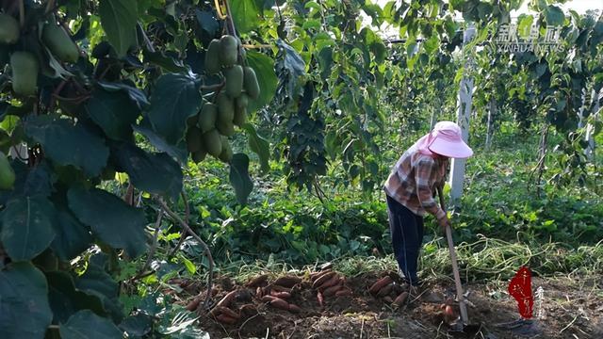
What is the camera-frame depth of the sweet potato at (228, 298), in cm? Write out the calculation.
Opposite edges: (219, 306), (237, 289)
True size parallel to the image plane ≈ 14.8 cm
Apparent size = √((237 - 219)² + (306 - 289)²) = 25 px
Focal length ≈ 630 px
Depth = focal length × true size / apparent size = 630 × 14.8 / 25 = 373.0 cm
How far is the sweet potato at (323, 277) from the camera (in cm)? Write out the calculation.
Opposite edges: (313, 283), (333, 271)
True size parallel to the image plane ≈ 15.7 cm
Apparent size = √((333 - 313)² + (283 - 271)²) = 23 px
Depth = focal length × true size / apparent size = 630 × 15.7 / 23 = 430.0 cm
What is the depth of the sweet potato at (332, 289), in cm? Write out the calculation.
Opposite edges: (323, 295), (342, 284)
True size parallel to the image plane ≈ 14.3 cm
Apparent size = √((342 - 323)² + (295 - 284)²) = 22 px
Depth = focal length × true size / apparent size = 630 × 14.3 / 22 = 409.5 cm
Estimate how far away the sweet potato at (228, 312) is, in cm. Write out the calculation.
Opposite edges: (217, 308), (240, 316)
True size parallel to the image plane ≈ 13.9 cm
Apparent size = √((240 - 217)² + (316 - 308)²) = 24 px
Depth = focal length × true size / apparent size = 630 × 13.9 / 24 = 364.9 cm
